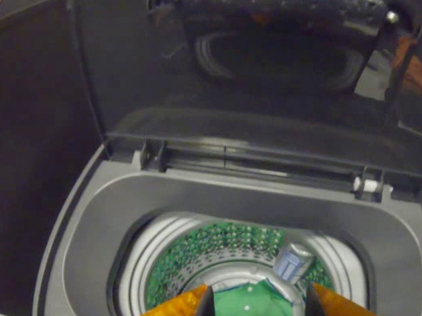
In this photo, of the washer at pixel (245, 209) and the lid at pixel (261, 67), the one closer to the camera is the lid.
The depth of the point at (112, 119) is 0.293 metres.
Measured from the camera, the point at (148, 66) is 0.238 metres away.
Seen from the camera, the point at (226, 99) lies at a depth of 0.249 metres.
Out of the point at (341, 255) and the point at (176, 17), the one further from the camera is the point at (341, 255).
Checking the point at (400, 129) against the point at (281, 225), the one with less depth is the point at (400, 129).
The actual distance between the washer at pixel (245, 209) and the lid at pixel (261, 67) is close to 0.173 metres.
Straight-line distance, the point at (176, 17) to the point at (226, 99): 0.103 metres.
